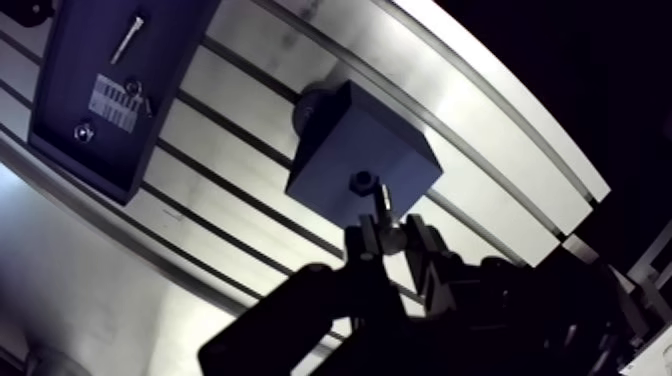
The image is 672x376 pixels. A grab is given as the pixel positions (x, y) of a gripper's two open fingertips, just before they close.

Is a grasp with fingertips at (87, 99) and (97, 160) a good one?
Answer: No

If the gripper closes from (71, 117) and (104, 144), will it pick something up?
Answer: Yes

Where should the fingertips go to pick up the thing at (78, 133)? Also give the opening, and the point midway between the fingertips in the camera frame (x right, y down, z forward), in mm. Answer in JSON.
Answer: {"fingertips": [[68, 125], [106, 138]], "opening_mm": 45, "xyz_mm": [-213, -55, 299]}

